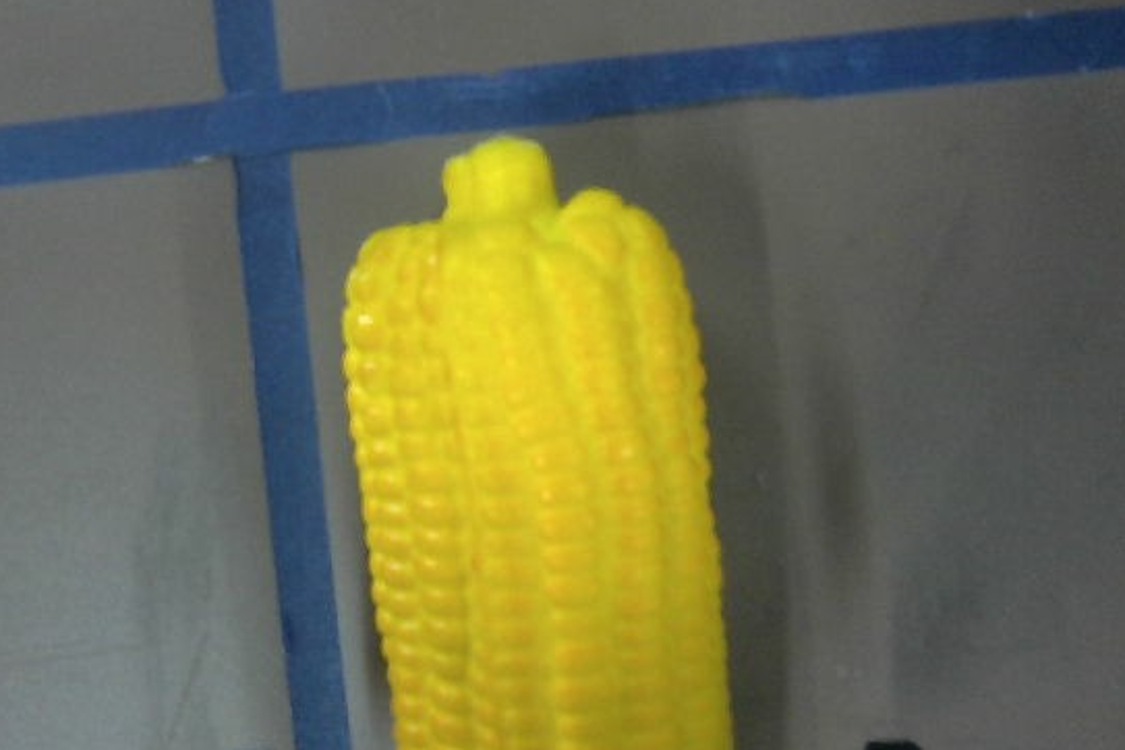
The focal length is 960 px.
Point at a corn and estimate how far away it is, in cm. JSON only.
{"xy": [527, 378], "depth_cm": 11.9}
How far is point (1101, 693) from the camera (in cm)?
16.6
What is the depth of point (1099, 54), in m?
0.156
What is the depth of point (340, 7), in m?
0.159
